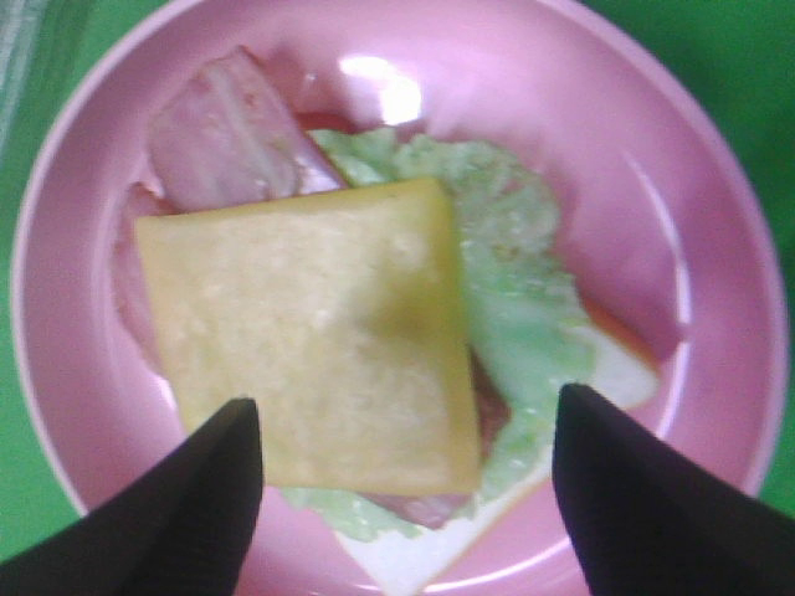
Which way and how far, on each of its three axes, should the hand travel to reach the plate seen at (663, 241), in inches?
Answer: Right 2.7in, up 0.9in and forward 1.9in.
